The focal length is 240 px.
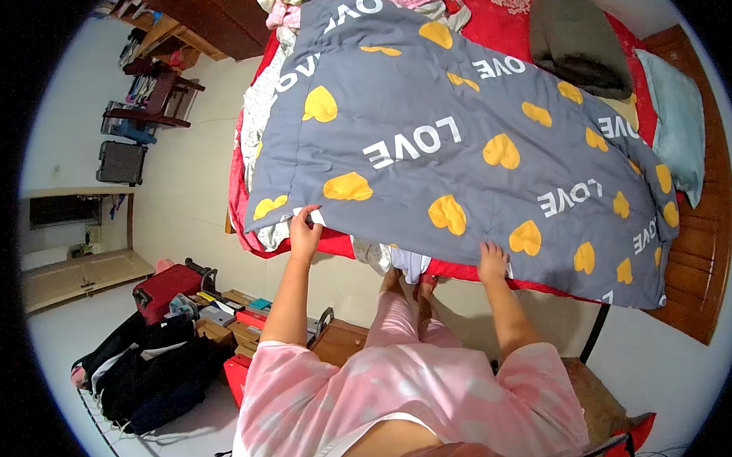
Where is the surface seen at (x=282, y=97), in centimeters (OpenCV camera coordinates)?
(-28.5, -43.6, 68.8)

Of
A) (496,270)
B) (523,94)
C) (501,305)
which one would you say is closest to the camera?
(501,305)

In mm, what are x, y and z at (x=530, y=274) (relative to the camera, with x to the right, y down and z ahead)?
(567, 160, 688)

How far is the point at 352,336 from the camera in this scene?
4.024ft

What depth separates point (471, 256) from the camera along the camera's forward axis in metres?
0.670

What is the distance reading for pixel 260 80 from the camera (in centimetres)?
80.7

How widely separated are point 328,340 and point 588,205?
4.459 feet

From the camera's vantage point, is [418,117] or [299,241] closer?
[299,241]

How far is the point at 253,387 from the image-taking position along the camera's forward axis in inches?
10.35

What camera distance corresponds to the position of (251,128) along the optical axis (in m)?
0.772

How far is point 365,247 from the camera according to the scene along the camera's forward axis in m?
0.804

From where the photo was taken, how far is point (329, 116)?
25.95 inches

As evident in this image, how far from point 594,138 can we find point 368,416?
1.116m

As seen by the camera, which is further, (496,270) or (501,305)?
(496,270)

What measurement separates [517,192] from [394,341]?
625 mm

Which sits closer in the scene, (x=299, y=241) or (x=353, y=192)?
(x=299, y=241)

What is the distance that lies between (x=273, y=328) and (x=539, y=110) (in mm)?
1052

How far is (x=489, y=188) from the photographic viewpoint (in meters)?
0.703

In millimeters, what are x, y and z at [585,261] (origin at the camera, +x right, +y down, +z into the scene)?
(825, 121, 626)

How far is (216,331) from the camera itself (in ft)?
3.393

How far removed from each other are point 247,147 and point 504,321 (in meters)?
0.954

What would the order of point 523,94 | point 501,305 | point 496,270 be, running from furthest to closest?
1. point 523,94
2. point 496,270
3. point 501,305

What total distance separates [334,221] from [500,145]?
58.8 centimetres
